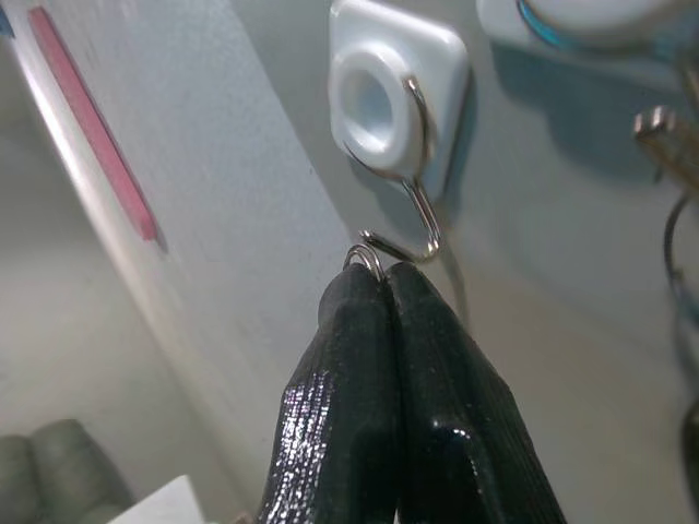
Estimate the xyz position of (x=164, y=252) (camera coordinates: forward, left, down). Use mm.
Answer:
(576, 240, -7)

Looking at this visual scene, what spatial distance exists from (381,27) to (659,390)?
0.310ft

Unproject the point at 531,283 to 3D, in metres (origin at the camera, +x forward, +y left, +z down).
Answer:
(0.097, -0.040, 0.005)

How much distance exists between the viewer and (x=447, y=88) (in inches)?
3.58

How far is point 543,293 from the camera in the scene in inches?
3.73

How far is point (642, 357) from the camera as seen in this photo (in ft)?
0.268

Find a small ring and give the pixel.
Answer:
(365,258)

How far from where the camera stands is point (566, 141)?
0.249 ft

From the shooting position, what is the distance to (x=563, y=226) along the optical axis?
0.275ft

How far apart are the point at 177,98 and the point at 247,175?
87 mm

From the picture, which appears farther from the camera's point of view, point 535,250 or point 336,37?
point 336,37

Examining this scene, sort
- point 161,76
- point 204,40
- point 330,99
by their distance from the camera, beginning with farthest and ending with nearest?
point 161,76
point 204,40
point 330,99

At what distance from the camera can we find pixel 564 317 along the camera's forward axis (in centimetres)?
9.3

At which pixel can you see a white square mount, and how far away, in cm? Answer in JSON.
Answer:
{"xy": [392, 93], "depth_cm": 9.9}

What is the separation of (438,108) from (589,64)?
34mm

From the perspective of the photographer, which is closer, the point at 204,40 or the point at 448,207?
the point at 448,207

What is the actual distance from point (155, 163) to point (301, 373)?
1.294 feet

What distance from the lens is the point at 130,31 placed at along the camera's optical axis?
292mm

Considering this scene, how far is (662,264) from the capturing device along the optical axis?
7.1 centimetres
